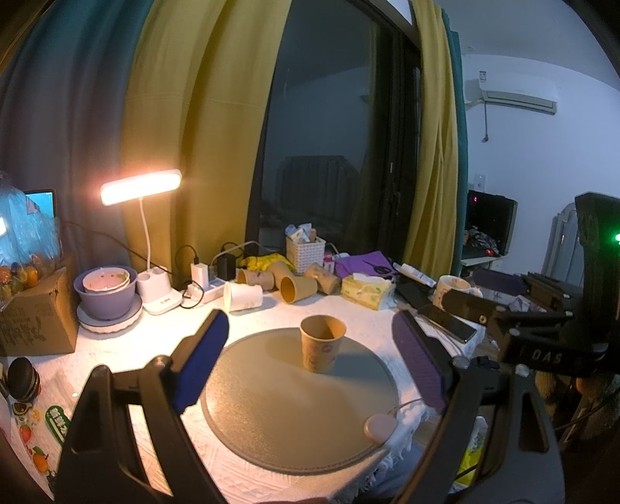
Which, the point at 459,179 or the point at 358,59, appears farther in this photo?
the point at 459,179

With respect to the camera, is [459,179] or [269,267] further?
[459,179]

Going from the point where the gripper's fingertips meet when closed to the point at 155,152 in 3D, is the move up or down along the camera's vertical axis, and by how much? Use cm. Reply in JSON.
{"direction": "up", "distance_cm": 25.1}

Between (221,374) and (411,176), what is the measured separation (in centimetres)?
127.8

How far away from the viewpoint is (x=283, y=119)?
752 millimetres

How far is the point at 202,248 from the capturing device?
601mm

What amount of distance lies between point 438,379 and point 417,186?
1280 mm

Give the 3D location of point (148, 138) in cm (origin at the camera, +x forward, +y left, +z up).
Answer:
(38.3, 34.4, 24.3)

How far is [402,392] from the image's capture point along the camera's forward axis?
0.325m

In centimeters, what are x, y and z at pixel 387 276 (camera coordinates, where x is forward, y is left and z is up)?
(73.1, -25.3, -8.1)

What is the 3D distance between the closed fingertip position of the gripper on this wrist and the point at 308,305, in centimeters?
47.6

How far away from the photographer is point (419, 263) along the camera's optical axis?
4.040 feet

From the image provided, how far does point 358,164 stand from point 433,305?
88.1cm

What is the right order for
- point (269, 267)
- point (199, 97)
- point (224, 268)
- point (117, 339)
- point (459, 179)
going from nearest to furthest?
1. point (117, 339)
2. point (199, 97)
3. point (224, 268)
4. point (269, 267)
5. point (459, 179)

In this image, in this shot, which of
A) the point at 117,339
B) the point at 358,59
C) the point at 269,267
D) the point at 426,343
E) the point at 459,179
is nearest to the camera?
the point at 426,343

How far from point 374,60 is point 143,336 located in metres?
1.625

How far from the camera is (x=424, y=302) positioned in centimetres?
59.9

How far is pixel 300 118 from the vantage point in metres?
0.814

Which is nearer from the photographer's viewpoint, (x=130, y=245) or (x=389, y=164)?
(x=130, y=245)

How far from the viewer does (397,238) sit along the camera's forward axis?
4.278 ft

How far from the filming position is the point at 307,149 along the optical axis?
890mm

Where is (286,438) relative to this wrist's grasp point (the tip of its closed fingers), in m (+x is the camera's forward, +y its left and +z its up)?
(0.108, 0.028, -0.210)

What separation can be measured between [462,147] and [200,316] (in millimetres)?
1489

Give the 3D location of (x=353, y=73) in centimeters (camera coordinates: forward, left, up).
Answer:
(95.8, -23.2, 92.0)

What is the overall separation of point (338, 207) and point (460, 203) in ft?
2.329

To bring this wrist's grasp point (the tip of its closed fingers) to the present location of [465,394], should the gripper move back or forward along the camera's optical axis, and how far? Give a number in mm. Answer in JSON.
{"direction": "back", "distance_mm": 72}

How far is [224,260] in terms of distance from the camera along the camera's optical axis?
61.4 cm
